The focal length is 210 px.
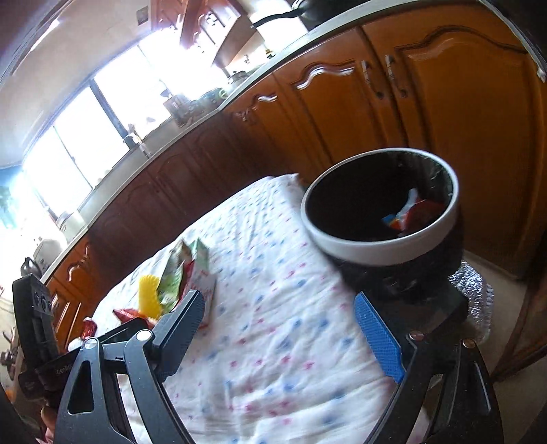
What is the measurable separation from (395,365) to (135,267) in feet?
6.175

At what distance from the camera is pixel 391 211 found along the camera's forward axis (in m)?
0.302

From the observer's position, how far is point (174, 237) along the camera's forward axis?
1.555 m

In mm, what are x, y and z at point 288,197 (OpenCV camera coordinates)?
(18, -64, 365)

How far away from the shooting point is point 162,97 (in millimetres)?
1417

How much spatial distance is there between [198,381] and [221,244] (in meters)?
0.238

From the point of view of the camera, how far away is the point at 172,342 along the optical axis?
74 mm

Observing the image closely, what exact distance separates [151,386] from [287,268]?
204mm

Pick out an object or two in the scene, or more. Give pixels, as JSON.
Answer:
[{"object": "crumpled silver foil", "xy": [475, 290]}]

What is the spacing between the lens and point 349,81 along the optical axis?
0.442m

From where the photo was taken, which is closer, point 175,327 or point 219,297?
point 175,327

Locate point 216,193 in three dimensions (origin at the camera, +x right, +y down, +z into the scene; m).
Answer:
(-0.486, -0.325, 1.602)

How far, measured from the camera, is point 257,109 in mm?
958

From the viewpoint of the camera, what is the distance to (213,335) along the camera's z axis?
222mm

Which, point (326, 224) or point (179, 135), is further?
point (179, 135)

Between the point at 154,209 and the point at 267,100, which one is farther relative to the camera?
the point at 154,209

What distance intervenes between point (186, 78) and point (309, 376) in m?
2.489

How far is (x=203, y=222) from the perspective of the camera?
0.491 meters
